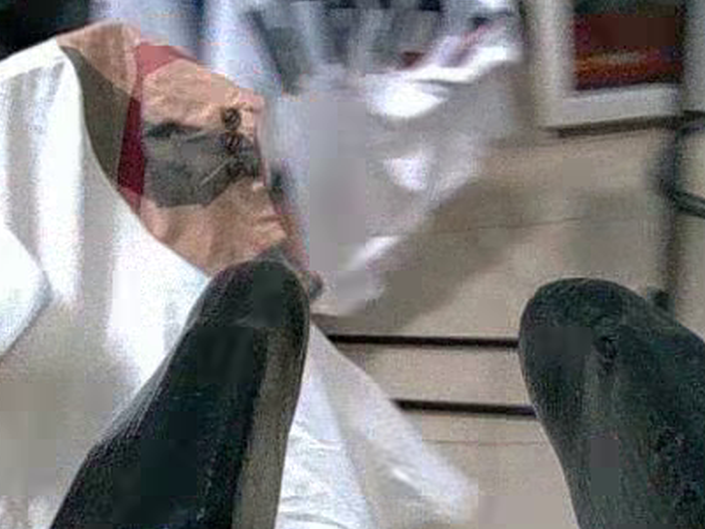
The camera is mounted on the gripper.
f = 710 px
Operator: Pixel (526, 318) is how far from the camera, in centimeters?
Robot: 10.4 centimeters
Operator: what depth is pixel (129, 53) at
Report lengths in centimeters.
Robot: 36.8 centimeters
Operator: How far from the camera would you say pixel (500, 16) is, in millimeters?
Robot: 907 millimeters
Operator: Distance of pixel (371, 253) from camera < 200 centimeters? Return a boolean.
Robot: true
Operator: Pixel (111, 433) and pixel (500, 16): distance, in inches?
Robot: 36.6 inches
